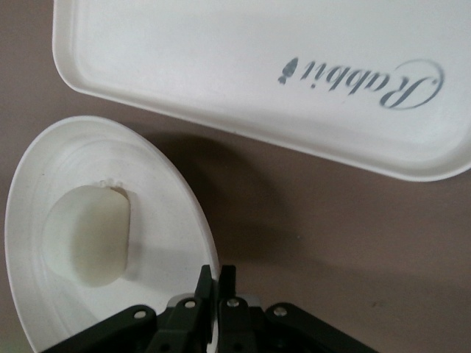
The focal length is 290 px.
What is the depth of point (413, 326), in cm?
17.7
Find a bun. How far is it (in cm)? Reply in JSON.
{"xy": [89, 235], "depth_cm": 17.0}
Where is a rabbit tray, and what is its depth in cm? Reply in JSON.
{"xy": [257, 81], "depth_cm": 18.4}
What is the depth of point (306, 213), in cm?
19.0
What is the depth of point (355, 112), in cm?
16.6
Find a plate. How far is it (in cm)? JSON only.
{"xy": [165, 220], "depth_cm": 18.5}
